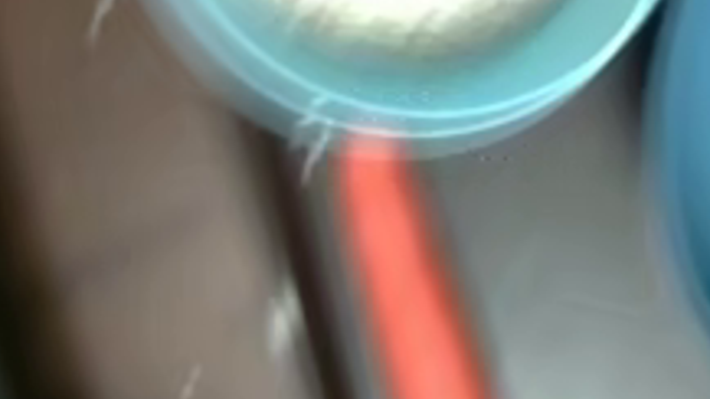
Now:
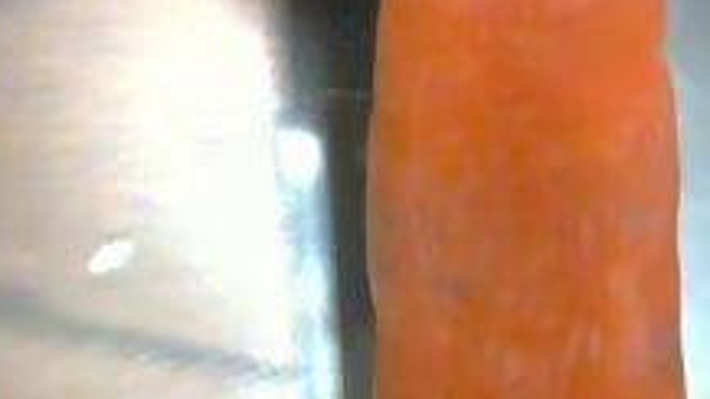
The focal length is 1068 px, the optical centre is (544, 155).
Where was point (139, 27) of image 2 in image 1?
[185, 266]
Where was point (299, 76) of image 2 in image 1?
[272, 274]
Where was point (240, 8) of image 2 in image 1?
[235, 245]
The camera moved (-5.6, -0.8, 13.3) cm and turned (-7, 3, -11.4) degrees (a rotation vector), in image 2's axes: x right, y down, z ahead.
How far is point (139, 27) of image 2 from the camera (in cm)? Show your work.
Match in image 1: (185, 266)
Lens distortion: small
With the camera's turn undone = (185, 266) rotated by (7, -3, 11.4) degrees = (120, 57)
Shift in y = 57 - 27 = 30 px
Pixels from centre = 57 - 155 = -98 px
Depth = (focal length * move down - pixels from centre * move ahead) / shift = (1068 * (-0.8) - (-98) * 13.3) / 30 = (-854.4 - (-1303.4)) / 30 = 449 / 30 = 15.0 cm
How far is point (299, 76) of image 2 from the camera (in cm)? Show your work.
Match in image 1: (272, 274)
Lens distortion: small
With the camera's turn undone = (272, 274) rotated by (7, -3, 11.4) degrees = (207, 82)
Shift in x = 207 - 299 = -92 px
Pixels from centre = 207 - 544 = -337 px
Depth = (focal length * move right - pixels from centre * move ahead) / shift = (1068 * (-5.6) - (-337) * 13.3) / (-92) = (-5980.8 - (-4482.1)) / (-92) = -1498.7 / (-92) = 16.3 cm
